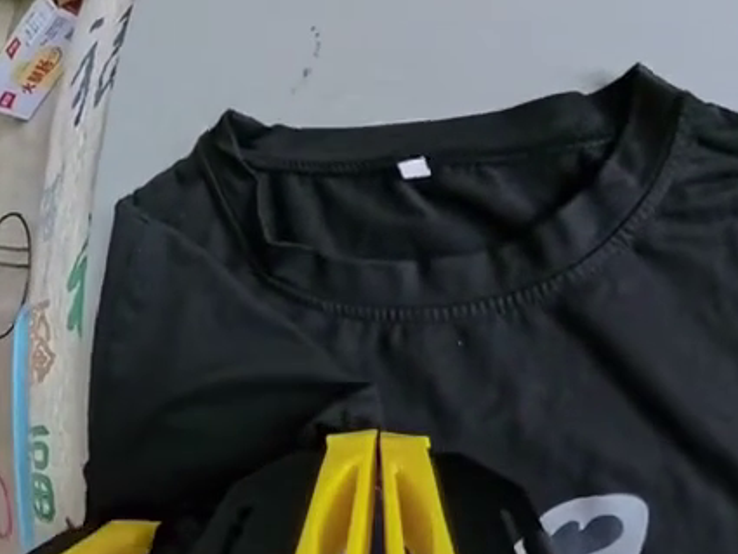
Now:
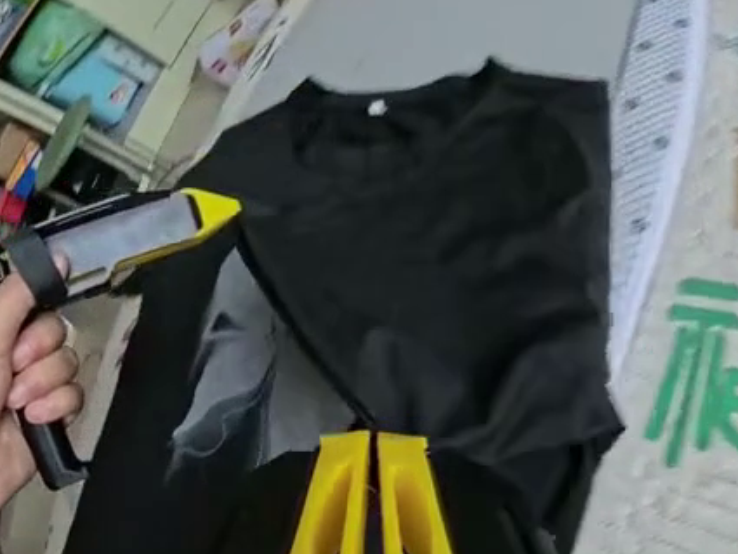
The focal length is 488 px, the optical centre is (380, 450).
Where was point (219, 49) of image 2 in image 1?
[2, 79]
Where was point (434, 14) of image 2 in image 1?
[426, 13]
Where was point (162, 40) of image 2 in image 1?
out of view
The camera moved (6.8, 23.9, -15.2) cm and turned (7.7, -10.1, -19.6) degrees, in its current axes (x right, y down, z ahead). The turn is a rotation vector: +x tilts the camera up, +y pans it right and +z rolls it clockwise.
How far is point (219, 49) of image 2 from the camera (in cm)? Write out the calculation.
In image 1: (2, 79)
Lens distortion: too large to triangulate
Depth by eye ≈ 127.9 cm
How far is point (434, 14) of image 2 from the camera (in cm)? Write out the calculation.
In image 1: (426, 13)
Lens distortion: too large to triangulate
Depth by eye ≈ 34.1 cm
